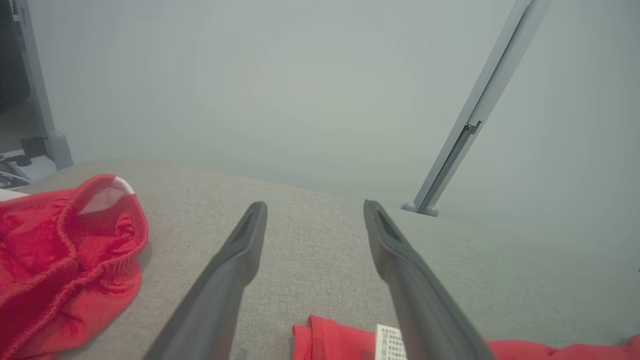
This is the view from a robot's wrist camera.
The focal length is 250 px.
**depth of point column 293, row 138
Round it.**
24 in.

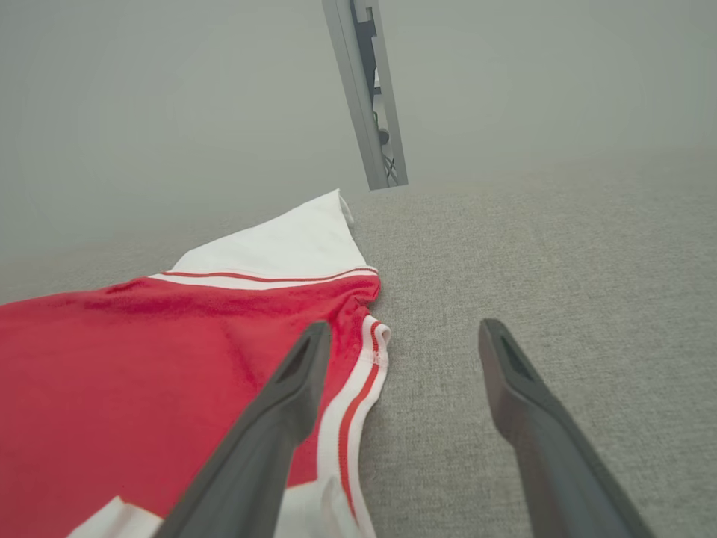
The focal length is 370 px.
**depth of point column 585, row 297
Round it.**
7 in.

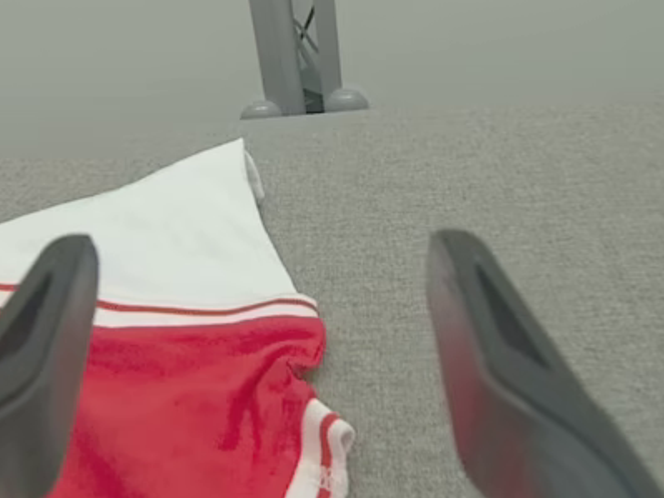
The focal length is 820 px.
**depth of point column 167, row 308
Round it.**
11 in.

